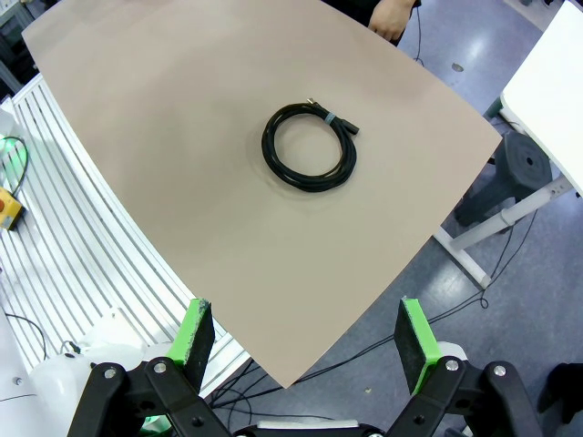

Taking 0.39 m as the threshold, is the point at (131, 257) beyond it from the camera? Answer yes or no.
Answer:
Yes.
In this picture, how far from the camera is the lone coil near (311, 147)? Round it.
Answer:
Approx. 0.51 m.
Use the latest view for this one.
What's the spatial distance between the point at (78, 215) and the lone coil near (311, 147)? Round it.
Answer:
Approx. 0.52 m.
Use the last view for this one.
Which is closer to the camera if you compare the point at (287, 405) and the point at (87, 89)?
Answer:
The point at (87, 89).
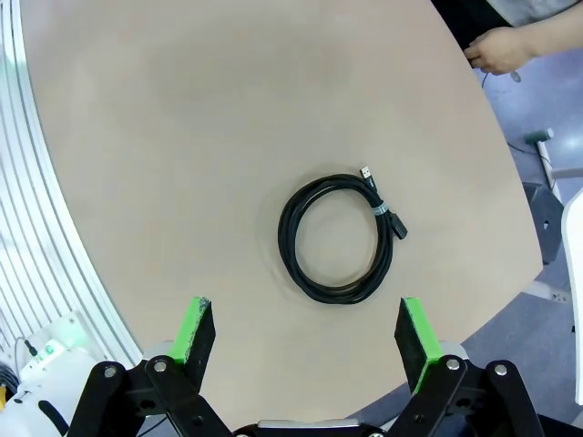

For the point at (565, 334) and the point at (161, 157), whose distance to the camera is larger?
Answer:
The point at (565, 334).
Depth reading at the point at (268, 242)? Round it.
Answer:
Approx. 0.38 m.
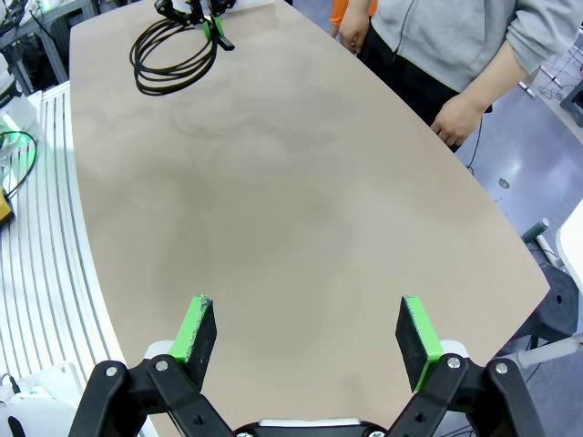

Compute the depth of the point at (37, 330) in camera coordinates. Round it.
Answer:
Approx. 0.45 m.
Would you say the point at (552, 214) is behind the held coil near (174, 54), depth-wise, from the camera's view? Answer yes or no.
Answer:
Yes.
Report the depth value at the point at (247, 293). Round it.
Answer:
Approx. 0.39 m.
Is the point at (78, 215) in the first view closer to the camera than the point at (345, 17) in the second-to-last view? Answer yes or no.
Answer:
No.
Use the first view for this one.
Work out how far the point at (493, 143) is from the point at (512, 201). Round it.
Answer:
Approx. 1.14 m.
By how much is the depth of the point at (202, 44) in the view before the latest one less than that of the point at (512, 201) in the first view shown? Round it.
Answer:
1.05 m.
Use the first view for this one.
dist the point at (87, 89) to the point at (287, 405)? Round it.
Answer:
Approx. 1.27 m.
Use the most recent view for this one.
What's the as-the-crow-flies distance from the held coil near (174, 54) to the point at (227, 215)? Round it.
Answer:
Approx. 0.43 m.
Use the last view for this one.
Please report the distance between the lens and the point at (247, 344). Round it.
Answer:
Approx. 0.36 m.
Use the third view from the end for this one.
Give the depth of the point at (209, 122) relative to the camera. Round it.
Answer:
Approx. 0.52 m.
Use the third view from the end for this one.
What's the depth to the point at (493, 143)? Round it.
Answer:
Approx. 0.54 m.
